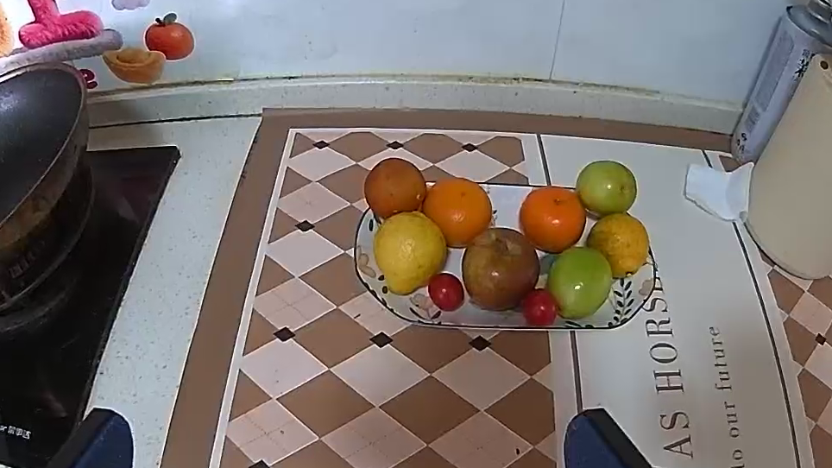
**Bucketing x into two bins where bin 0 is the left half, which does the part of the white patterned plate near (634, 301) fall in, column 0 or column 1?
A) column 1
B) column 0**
A

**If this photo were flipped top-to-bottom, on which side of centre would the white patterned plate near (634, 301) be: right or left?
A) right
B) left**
A

